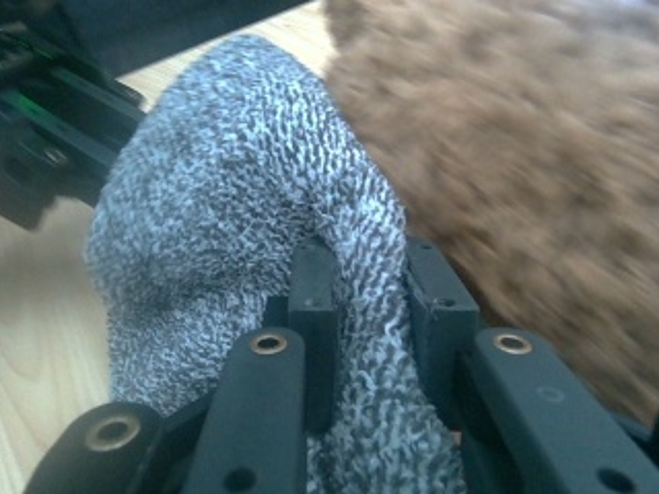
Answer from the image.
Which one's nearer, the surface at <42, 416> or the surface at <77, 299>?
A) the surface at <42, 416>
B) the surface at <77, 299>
A)

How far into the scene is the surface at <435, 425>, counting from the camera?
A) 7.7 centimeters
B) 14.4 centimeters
A)

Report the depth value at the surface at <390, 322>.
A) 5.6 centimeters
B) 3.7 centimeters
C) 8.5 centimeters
C)

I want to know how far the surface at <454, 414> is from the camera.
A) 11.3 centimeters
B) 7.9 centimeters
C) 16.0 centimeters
B)

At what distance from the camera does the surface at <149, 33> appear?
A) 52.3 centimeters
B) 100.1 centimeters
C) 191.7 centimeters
B)

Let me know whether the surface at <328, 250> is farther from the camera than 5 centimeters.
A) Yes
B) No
A)

